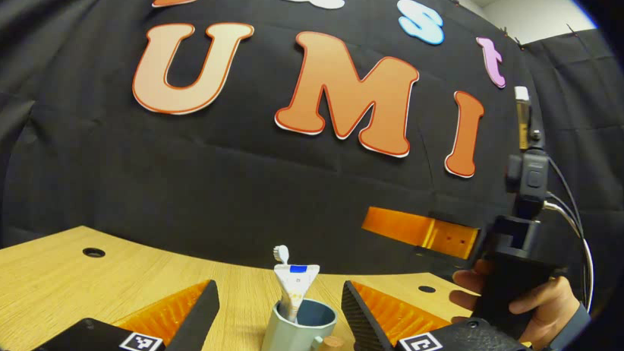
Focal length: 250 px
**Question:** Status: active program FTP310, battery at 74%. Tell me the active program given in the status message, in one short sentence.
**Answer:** The active program is FTP310.

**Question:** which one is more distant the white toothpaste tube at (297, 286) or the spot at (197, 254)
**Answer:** The spot at (197, 254)

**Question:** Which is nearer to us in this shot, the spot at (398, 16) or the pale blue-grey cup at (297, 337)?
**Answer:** The pale blue-grey cup at (297, 337)

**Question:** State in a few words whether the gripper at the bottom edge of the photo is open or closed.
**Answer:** It is open

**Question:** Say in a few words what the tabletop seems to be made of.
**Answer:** Light-coloured wood

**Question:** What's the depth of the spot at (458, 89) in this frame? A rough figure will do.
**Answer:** ~692 mm

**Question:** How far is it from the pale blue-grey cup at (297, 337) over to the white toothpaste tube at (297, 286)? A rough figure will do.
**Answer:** ~72 mm

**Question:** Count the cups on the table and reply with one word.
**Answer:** One

